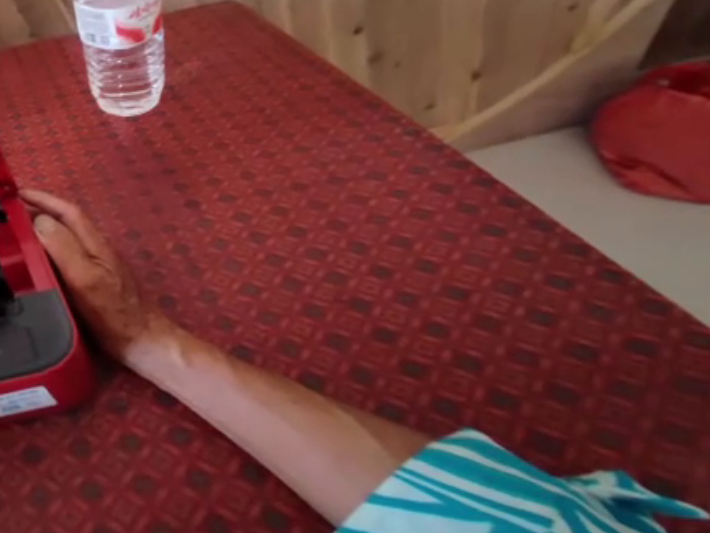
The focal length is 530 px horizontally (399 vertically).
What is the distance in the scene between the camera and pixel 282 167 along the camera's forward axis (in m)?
0.480

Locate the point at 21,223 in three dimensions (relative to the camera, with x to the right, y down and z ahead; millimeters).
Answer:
(-169, -21, 288)

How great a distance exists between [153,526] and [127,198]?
270 mm

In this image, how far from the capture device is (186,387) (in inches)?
12.30

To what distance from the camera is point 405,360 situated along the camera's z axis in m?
0.402

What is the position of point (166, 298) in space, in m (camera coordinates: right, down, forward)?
(-0.105, 0.037, 0.380)

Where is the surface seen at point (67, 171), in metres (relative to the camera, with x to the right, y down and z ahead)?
(-0.206, -0.095, 0.428)

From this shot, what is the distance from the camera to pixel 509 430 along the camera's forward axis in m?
0.394

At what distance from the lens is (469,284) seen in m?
0.447

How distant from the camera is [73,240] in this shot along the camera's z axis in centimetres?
29.7

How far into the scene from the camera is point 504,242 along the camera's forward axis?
475 mm

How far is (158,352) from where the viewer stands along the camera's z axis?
30.7 cm

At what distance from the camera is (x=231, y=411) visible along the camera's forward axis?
1.025ft
